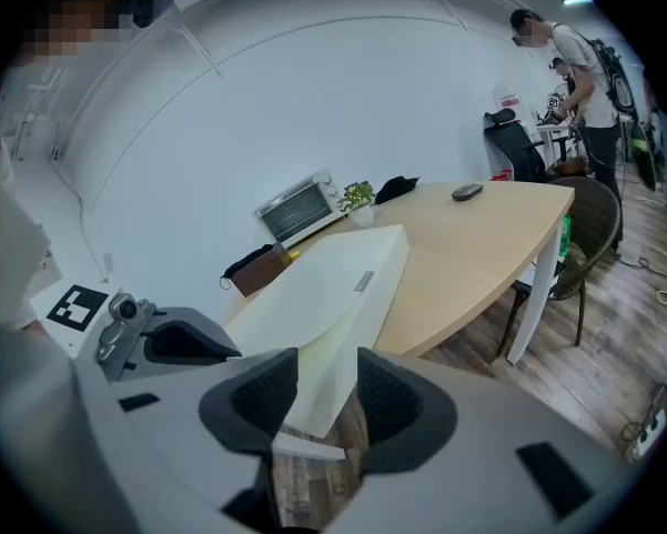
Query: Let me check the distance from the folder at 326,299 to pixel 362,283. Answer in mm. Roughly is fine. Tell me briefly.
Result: ~45 mm
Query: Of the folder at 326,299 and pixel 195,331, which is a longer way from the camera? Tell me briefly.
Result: That would be the folder at 326,299.
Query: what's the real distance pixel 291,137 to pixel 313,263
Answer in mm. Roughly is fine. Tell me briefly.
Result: It's about 977 mm.
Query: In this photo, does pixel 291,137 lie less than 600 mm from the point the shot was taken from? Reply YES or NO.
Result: NO
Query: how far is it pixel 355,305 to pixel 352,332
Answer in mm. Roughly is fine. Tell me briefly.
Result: Roughly 28 mm.
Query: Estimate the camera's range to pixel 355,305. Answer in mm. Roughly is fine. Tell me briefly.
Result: Roughly 165 mm from the viewpoint.
